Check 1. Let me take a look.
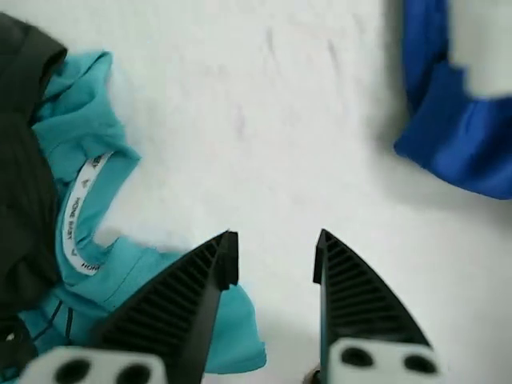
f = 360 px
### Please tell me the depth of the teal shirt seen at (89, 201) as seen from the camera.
approx. 22.7 cm

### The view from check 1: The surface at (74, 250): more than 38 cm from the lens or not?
no

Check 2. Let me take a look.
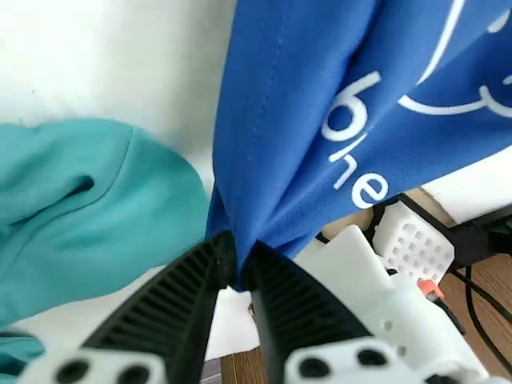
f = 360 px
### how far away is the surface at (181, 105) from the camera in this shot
approx. 16.1 cm

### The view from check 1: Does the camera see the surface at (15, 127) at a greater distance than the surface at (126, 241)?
no

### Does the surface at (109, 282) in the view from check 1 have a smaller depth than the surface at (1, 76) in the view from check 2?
no

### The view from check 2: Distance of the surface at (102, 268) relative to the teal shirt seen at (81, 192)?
approx. 4.1 cm

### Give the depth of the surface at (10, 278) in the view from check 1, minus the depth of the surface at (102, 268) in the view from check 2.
3.1 cm

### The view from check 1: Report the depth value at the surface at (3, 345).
approx. 22.6 cm

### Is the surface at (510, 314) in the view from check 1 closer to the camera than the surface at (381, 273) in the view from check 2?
no

